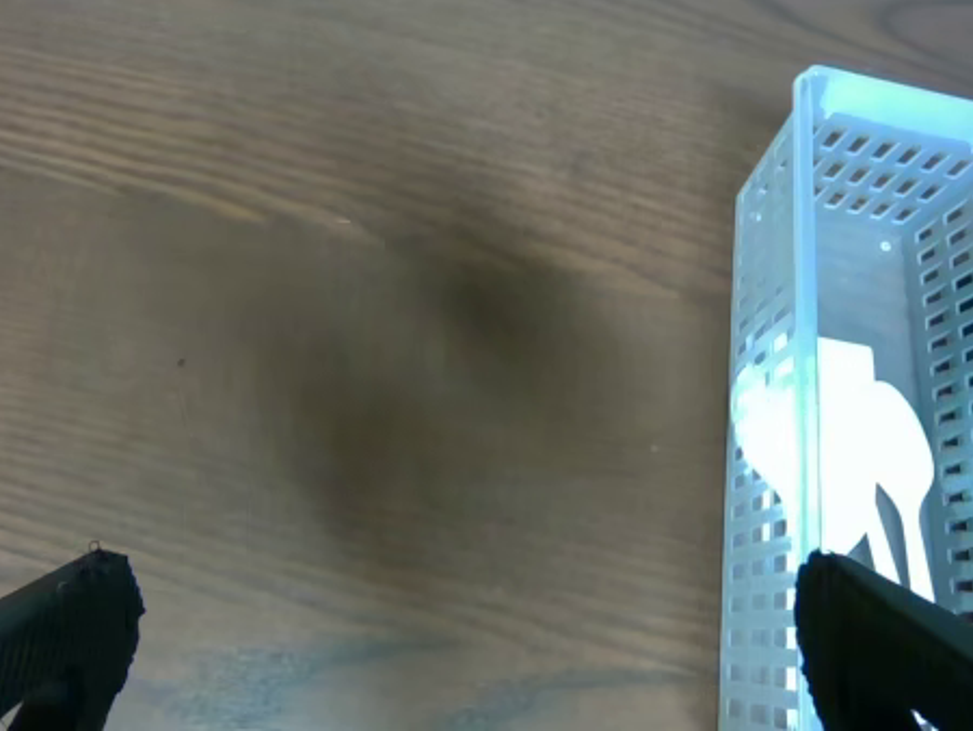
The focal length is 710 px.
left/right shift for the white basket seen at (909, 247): right: 25.5 cm
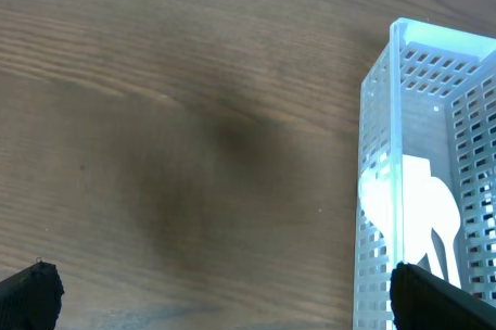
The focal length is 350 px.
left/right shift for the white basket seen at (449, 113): right: 25.5 cm
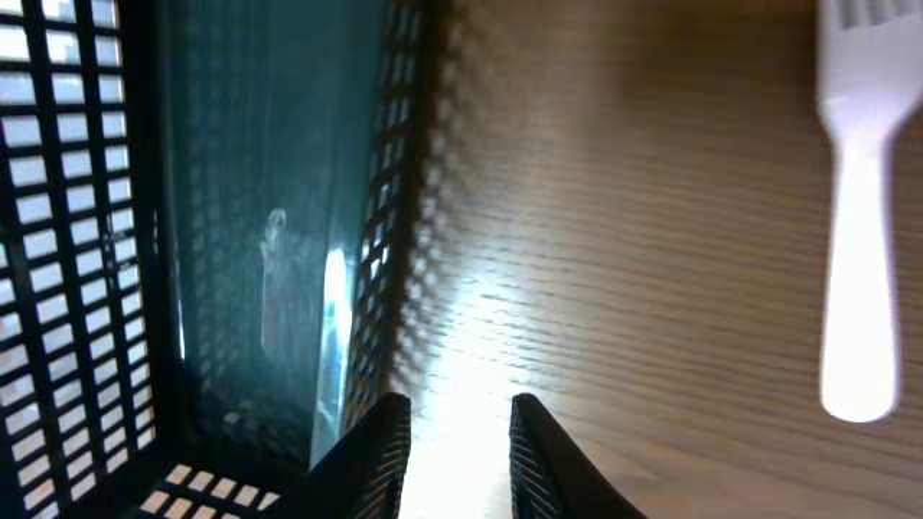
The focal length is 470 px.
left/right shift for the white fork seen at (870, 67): right: 11.7 cm
